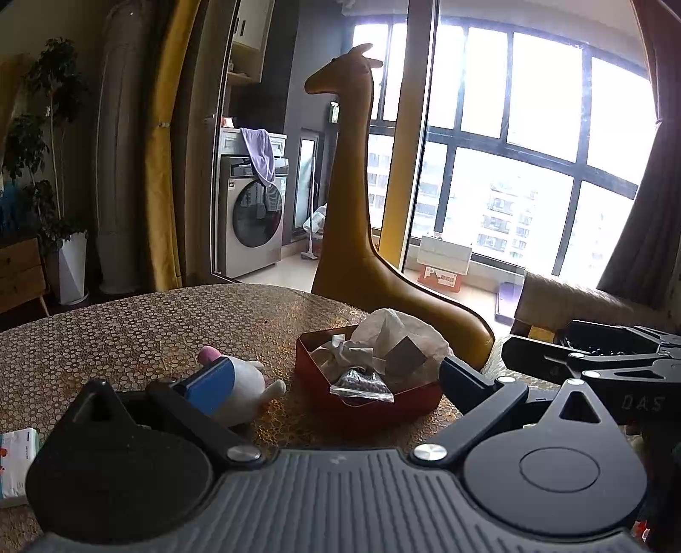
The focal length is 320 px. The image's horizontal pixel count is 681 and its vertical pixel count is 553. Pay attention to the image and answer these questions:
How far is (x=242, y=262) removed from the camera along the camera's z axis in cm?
199.1

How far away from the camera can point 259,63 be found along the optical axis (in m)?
1.945

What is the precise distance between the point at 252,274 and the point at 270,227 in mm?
347

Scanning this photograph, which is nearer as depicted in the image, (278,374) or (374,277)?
(278,374)

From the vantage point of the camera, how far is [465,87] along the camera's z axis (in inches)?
78.53

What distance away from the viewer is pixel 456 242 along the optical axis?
2.210 metres

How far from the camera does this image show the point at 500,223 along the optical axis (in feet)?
7.345

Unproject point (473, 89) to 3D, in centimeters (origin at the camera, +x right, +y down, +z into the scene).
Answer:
(105.8, -148.5, 197.5)

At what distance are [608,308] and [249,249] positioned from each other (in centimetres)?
194.3

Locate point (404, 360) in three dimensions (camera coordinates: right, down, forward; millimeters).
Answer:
(94, 111, 431)

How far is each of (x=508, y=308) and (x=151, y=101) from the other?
2.487 meters

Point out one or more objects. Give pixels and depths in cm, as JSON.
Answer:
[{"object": "red box", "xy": [366, 406], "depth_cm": 35.1}, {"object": "patterned table", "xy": [128, 323], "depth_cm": 53.0}, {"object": "soft toy", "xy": [243, 389], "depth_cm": 34.4}]

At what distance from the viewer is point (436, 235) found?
2323 millimetres

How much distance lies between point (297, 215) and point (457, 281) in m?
1.372

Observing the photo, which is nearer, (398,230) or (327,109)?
(398,230)

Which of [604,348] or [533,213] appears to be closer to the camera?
[604,348]

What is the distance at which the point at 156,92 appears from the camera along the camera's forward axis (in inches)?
46.02

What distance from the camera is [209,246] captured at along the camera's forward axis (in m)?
1.631
